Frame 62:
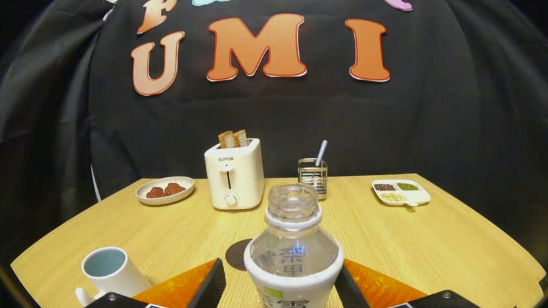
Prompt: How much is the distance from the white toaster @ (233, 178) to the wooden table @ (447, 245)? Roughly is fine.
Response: About 472 mm, straight-line.

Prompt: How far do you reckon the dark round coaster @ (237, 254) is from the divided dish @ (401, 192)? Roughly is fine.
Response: I'd say 436 mm.

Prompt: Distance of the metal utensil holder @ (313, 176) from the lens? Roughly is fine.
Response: 549 mm or so.

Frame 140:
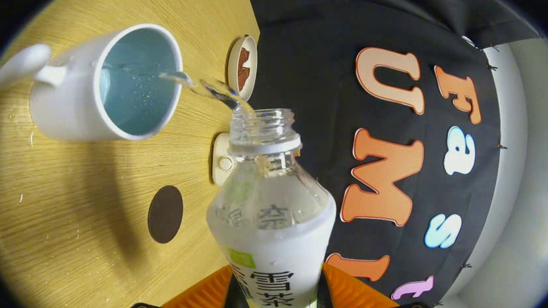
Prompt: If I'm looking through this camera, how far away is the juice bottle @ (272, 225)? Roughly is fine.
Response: Close to 77 mm.

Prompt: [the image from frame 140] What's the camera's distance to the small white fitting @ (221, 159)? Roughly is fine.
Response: That's 455 mm.

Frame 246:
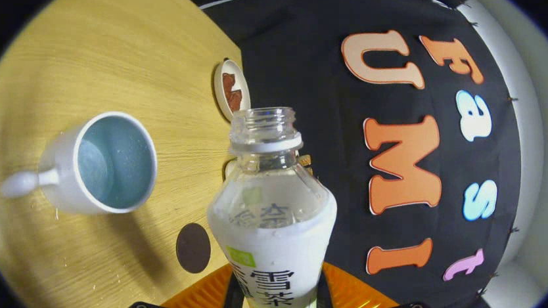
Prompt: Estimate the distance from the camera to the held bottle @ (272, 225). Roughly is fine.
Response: 77 mm.

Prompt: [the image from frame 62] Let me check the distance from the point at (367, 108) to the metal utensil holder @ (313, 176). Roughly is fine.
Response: Somewhere around 338 mm.

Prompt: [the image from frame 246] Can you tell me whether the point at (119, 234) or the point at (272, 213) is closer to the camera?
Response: The point at (272, 213) sits closer.

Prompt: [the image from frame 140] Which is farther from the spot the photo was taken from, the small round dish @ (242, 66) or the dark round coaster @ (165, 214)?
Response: The small round dish, I'd say.

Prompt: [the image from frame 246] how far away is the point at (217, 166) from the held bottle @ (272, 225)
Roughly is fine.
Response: Around 463 mm, point to point.

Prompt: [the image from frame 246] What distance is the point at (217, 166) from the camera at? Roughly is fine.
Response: Close to 518 mm.

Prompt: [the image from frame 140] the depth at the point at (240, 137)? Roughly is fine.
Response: Its depth is about 90 mm.

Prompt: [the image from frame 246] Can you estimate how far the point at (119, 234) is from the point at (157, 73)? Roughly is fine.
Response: I'd say 335 mm.

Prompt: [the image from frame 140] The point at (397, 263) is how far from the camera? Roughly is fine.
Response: Somewhere near 670 mm.

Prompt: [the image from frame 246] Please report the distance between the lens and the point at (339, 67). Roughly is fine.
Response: 739 mm from the camera.

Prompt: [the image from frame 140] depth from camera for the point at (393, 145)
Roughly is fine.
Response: Looks like 699 mm.

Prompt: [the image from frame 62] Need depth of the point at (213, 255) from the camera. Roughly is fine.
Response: Somewhere near 329 mm.

